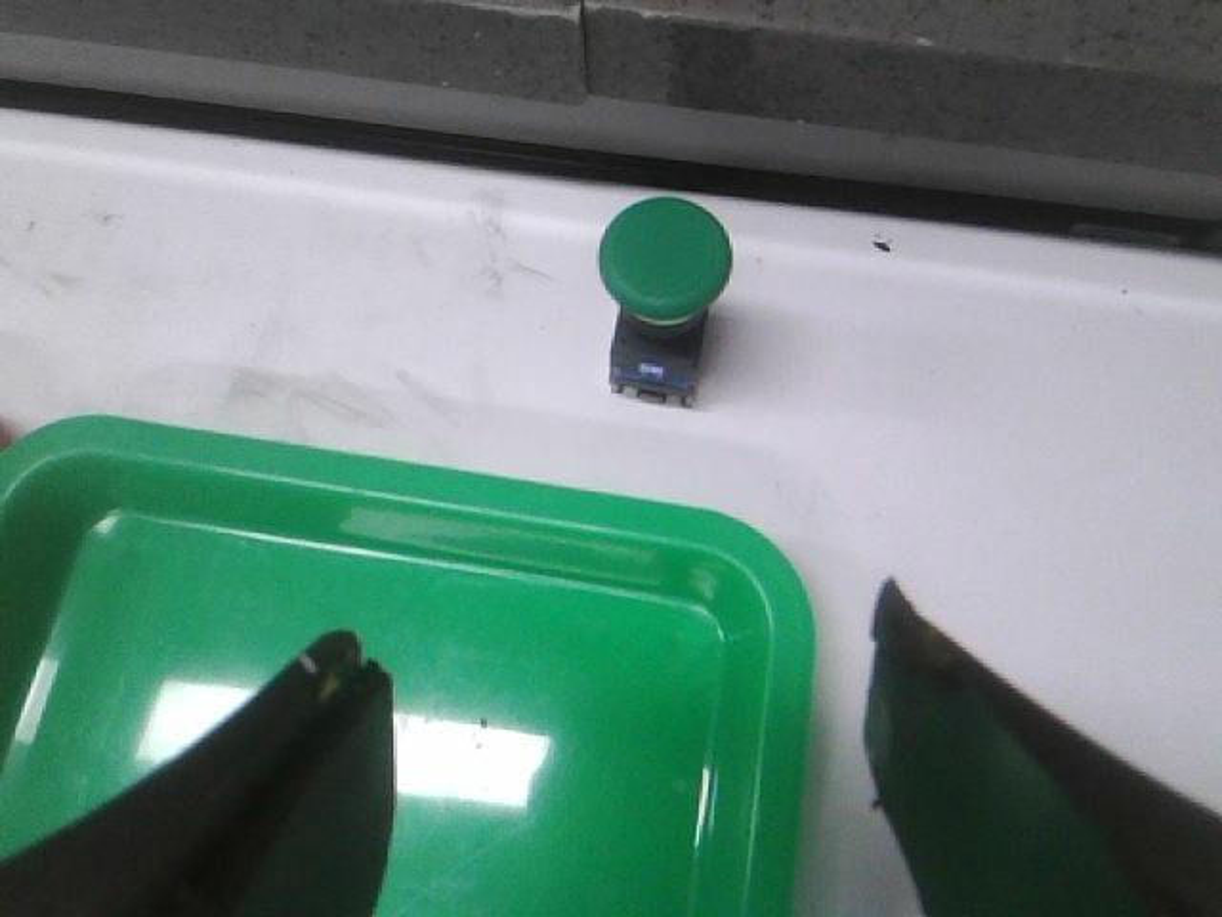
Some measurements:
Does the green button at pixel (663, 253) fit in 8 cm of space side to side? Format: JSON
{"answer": true}
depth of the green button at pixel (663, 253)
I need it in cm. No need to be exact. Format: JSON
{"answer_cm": 26}
